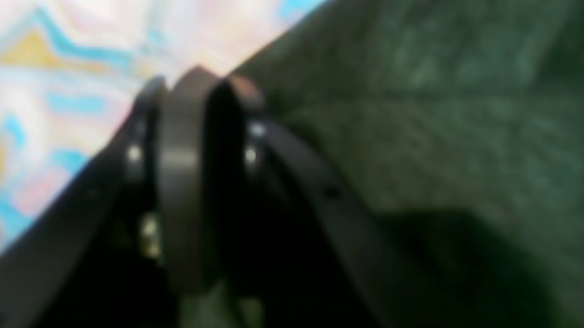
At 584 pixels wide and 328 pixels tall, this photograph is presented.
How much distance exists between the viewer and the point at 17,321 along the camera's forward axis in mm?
53

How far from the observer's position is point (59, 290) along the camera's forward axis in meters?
0.060

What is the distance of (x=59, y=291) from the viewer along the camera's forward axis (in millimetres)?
60

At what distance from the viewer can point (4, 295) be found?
5.7cm
